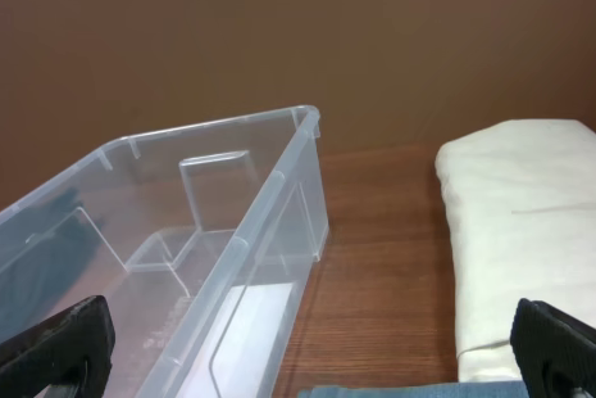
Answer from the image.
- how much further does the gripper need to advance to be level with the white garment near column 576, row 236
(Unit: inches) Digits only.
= 7.3
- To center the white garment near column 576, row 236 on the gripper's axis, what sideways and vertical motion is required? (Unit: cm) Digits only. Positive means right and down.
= 18.7, 10.4
